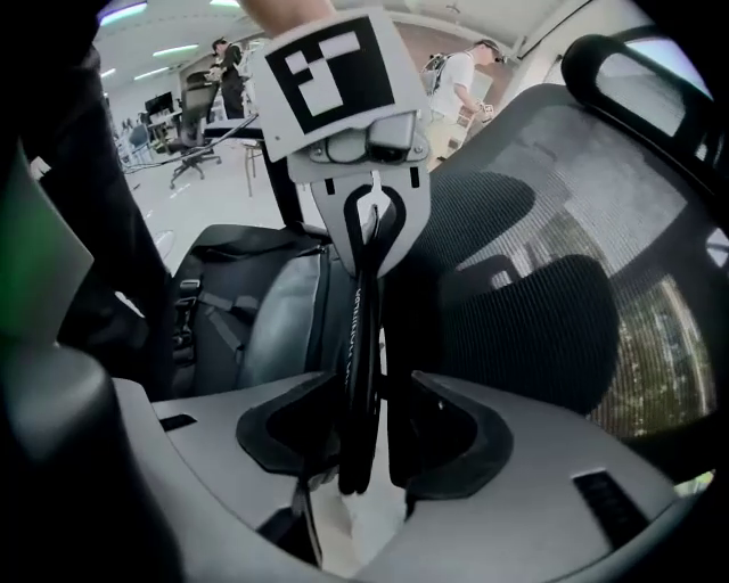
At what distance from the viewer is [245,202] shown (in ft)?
3.527

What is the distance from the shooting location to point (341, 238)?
0.472 feet

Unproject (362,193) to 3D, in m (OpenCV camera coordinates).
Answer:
(-0.007, -0.079, 0.129)

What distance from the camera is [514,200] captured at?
5.65 inches

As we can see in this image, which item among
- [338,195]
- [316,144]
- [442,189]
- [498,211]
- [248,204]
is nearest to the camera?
[316,144]

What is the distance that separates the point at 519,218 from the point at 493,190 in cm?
5.5

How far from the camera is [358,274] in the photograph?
164 millimetres

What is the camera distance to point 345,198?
0.120 meters

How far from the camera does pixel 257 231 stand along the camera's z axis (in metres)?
0.329

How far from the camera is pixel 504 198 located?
154mm

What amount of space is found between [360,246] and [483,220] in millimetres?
147

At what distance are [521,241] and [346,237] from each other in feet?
0.550

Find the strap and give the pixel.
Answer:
[358,343]

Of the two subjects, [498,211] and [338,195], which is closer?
[338,195]

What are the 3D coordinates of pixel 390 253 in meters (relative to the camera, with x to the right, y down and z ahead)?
(0.017, -0.033, 0.150)

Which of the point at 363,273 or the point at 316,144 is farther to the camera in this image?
the point at 363,273

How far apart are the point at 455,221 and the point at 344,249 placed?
0.154 m

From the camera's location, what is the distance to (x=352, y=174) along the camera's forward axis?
4.30 inches
